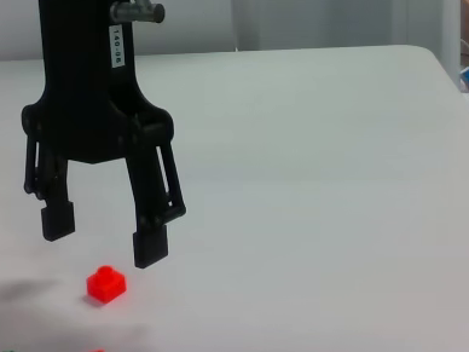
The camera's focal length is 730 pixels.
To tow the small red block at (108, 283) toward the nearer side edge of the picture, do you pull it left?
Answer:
yes
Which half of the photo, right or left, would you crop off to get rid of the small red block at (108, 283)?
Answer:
left
